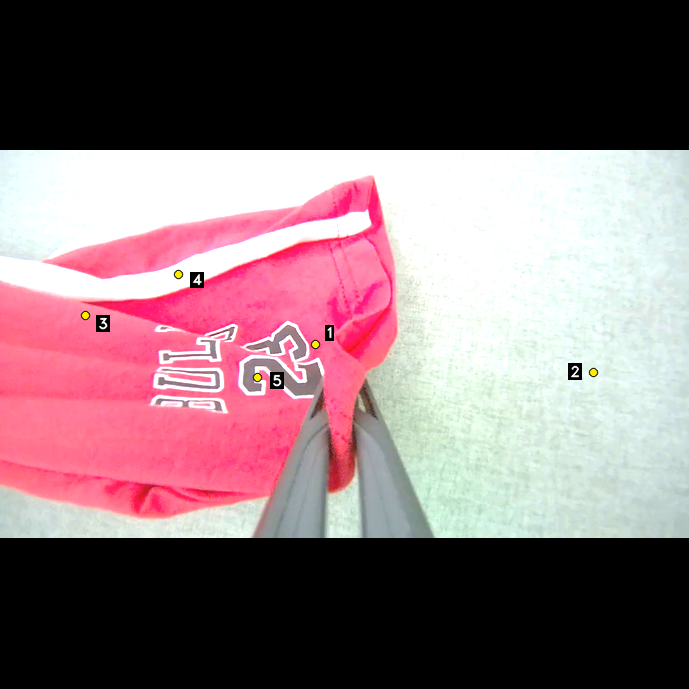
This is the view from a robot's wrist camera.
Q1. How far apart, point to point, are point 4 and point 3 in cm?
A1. I get 4.8 cm.

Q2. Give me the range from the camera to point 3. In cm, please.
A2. Close to 12.1 cm.

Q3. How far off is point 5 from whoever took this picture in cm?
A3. 11.2 cm.

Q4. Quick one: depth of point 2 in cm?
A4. Somewhere near 11.2 cm.

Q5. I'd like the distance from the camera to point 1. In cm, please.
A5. The depth is 11.7 cm.

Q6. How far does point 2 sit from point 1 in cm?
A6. roughly 12.3 cm

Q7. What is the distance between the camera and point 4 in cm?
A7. The depth is 13.1 cm.

